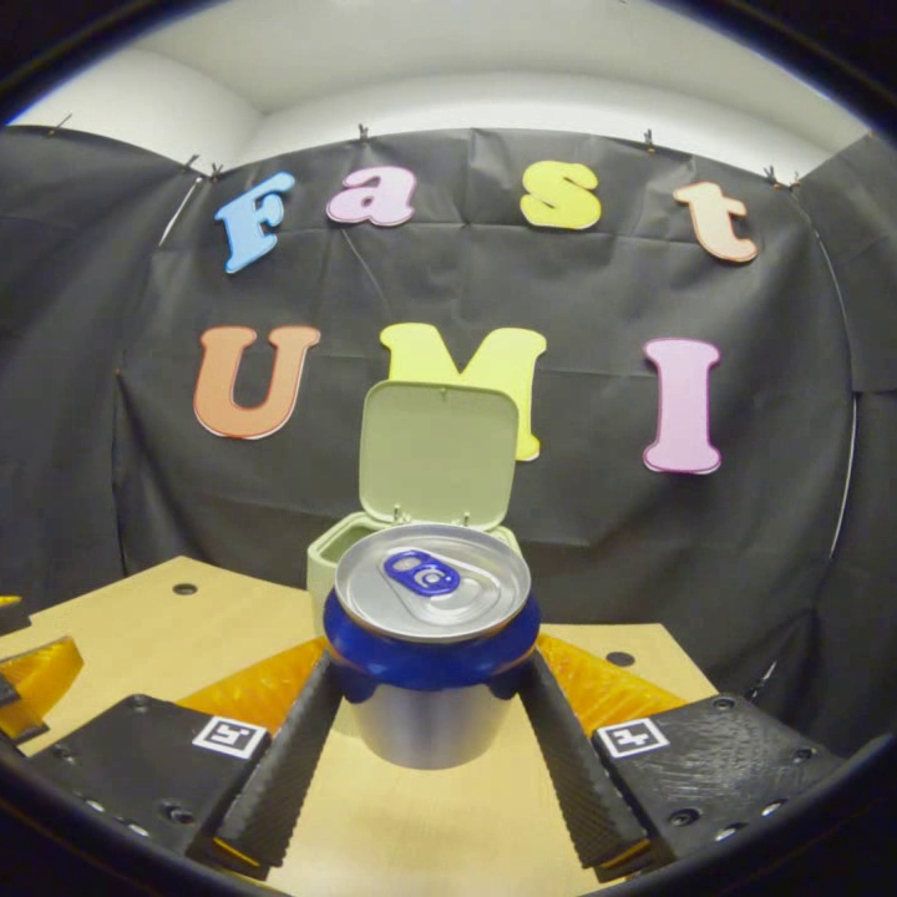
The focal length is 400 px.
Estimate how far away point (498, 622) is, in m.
0.092
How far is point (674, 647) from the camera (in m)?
0.603
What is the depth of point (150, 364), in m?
0.804
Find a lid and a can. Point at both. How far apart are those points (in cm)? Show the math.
Lid: pixel (439, 434), depth ≈ 48.9 cm
Can: pixel (434, 614), depth ≈ 9.5 cm
Difference in the image plane ≈ 8.3 cm
Depth difference = 48.9 − 9.5 = 39.4 cm
Distance = √(difference in the image plane² + depth difference²) = √(8.3² + 39.4²) = 40.3 cm
